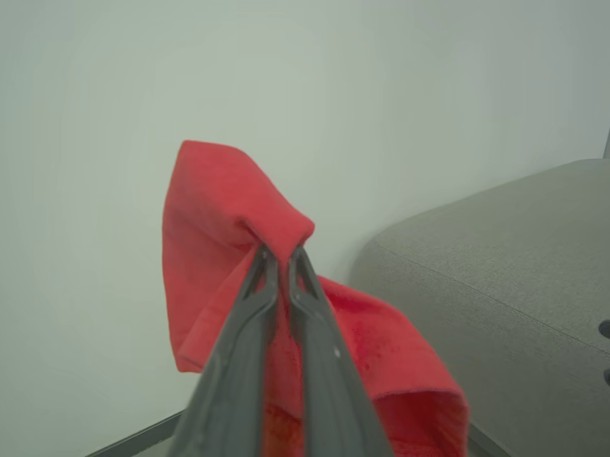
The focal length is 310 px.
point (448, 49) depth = 72 cm
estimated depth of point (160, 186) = 50 cm
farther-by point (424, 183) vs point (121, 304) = 31 cm
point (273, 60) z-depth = 53 cm
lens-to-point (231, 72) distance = 50 cm
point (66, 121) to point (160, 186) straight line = 15 cm
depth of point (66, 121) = 40 cm
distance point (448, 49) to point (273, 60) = 43 cm
